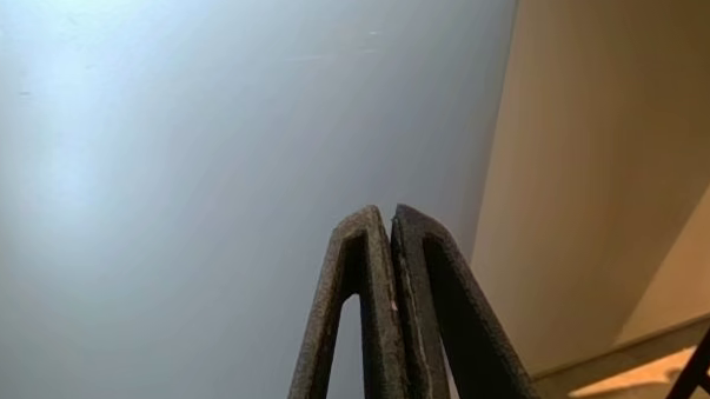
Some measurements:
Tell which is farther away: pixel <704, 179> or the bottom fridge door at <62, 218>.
Pixel <704, 179> sits farther back.
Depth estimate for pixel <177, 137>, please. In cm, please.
The camera is 60.4 centimetres from pixel <177, 137>.
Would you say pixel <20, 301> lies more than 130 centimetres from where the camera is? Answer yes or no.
No.
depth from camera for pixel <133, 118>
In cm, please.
Looks like 57.9 centimetres.
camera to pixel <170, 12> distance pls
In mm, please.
The depth is 556 millimetres.
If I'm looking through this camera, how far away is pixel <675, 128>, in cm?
That's 105.0 centimetres.
